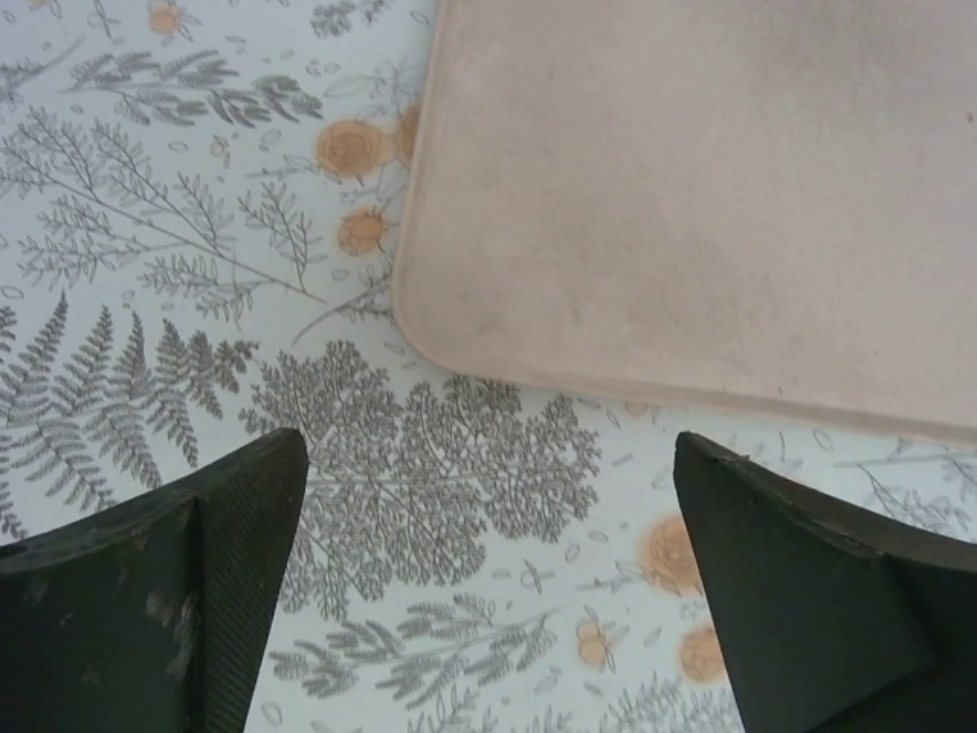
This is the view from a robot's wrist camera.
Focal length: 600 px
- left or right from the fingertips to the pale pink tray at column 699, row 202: right
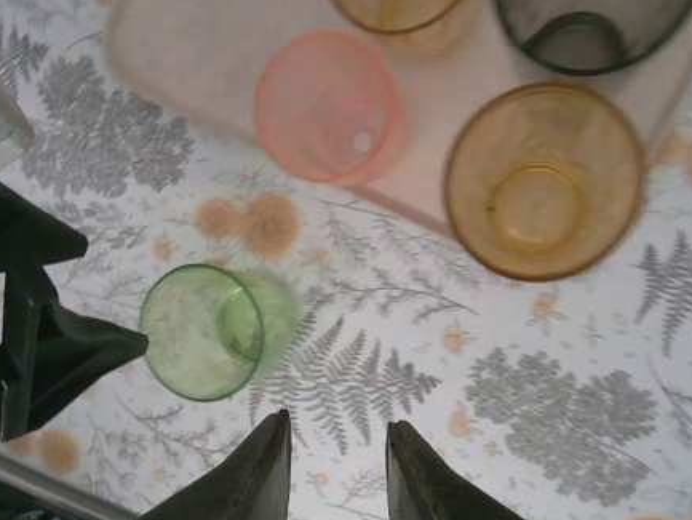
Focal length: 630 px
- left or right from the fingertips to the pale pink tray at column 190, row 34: left
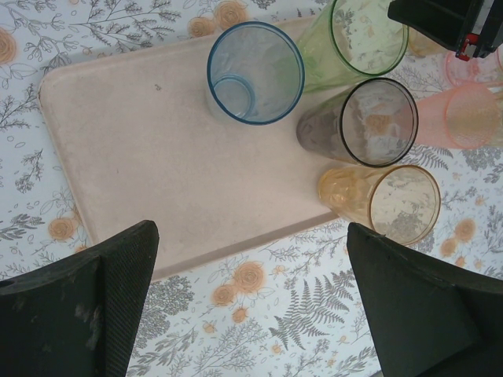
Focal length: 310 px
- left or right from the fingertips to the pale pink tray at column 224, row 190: left
